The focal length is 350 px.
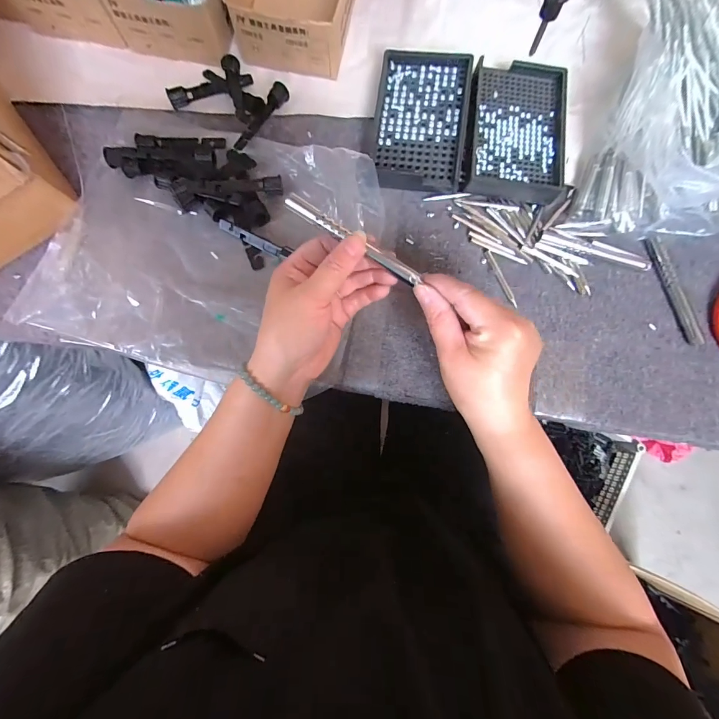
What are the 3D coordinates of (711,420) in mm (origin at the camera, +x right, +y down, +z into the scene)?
(332, 58, 326)

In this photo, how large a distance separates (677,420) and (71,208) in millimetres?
601

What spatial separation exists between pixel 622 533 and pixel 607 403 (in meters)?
0.871

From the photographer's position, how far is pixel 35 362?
0.512 meters

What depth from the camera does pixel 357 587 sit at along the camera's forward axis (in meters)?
0.426

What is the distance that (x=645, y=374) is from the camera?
327 mm

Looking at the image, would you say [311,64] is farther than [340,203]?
Yes

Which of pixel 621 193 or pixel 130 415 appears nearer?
pixel 621 193

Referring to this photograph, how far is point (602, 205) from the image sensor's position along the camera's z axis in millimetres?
335

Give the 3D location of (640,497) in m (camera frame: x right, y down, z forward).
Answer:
(0.746, 0.368, 0.919)

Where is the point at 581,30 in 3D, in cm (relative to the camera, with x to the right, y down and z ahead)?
(24.4, -36.0, 37.9)

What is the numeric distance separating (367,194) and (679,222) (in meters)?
0.299

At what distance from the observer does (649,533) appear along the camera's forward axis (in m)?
0.901

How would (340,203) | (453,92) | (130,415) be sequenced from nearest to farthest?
(340,203)
(453,92)
(130,415)

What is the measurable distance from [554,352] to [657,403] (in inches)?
4.22

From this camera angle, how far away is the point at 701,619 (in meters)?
0.518

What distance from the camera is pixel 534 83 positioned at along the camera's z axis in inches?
13.71

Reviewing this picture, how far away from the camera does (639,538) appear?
910 millimetres

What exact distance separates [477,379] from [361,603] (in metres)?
0.345

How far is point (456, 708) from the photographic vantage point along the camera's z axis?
0.331 m

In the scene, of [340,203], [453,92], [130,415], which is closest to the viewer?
[340,203]

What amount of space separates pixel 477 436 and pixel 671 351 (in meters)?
0.233

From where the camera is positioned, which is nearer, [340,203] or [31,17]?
[340,203]
